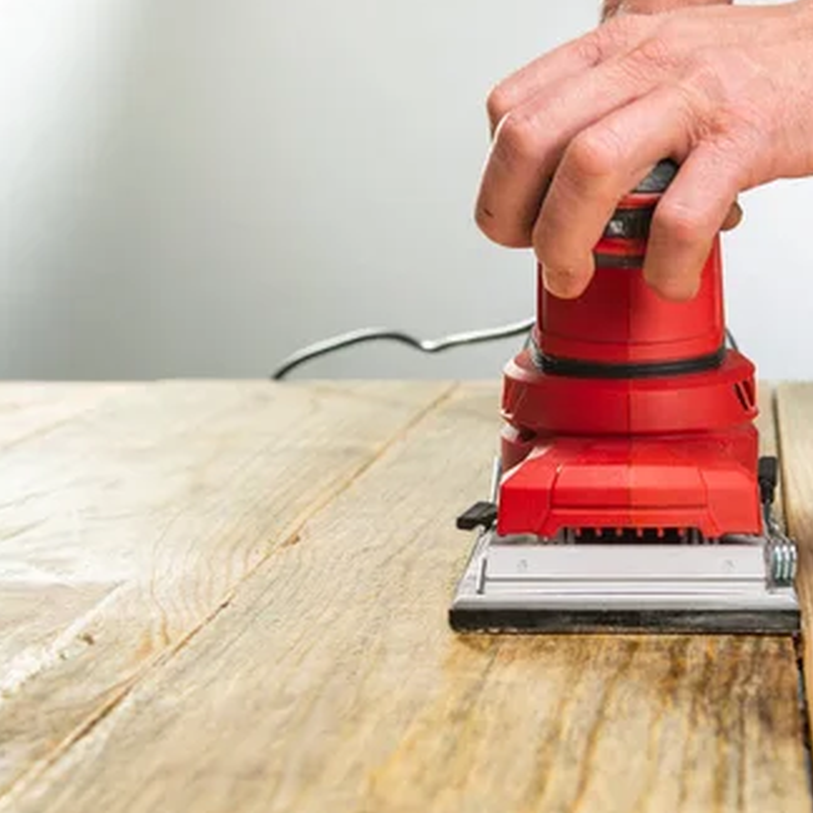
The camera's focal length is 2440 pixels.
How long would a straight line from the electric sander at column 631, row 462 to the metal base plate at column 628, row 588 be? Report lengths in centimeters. Just about 3.7cm.
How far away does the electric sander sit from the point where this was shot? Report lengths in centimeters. About 70.4cm from the camera.
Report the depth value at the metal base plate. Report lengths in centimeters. Close to 69.3cm.
